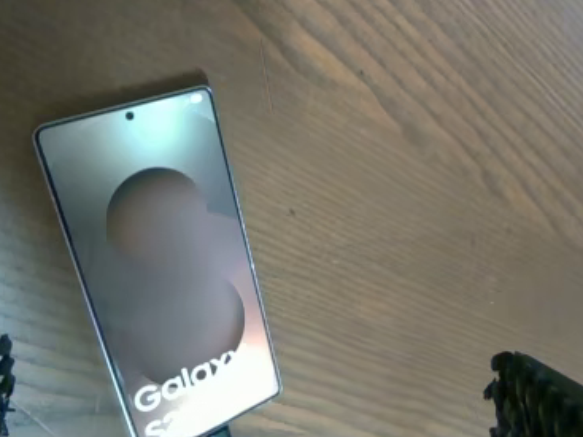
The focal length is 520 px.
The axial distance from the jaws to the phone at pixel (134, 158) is 13.2 cm.
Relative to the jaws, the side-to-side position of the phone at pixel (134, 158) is 5.4 cm to the left.
